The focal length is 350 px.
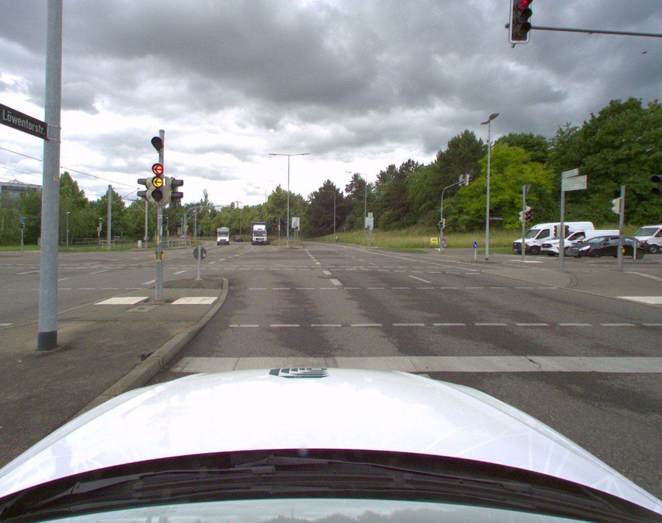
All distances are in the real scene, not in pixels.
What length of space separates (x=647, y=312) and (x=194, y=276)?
12.2 m

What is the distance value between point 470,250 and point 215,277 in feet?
94.6

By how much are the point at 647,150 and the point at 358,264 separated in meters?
52.2

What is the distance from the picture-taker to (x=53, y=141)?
3886 mm

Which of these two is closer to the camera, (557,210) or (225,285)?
(225,285)

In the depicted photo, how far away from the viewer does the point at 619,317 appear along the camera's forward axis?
23.4 ft

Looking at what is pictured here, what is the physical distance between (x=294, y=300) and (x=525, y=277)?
878 centimetres

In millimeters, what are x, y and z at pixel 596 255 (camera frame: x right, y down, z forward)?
(16280, -483, 24082)

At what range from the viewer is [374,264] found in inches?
764

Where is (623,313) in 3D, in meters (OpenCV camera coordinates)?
(5.43, 0.92, 7.42)

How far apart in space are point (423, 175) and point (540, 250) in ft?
101

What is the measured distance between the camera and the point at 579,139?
161 feet

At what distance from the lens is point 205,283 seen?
33.9 ft

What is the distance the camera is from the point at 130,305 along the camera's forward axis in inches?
289

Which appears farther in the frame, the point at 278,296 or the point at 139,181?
the point at 278,296

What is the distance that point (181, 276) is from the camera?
1253 centimetres

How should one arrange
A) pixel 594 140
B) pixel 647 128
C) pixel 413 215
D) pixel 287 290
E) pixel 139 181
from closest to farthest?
pixel 139 181
pixel 287 290
pixel 647 128
pixel 594 140
pixel 413 215

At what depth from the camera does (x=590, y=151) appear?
49969 mm

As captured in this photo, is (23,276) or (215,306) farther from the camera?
(23,276)

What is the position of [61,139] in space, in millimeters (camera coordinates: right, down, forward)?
(-3423, -1510, 4046)

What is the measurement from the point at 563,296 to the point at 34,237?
68.5 m

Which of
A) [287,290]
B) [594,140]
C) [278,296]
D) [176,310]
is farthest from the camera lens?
[594,140]

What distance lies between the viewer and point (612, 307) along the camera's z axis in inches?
311
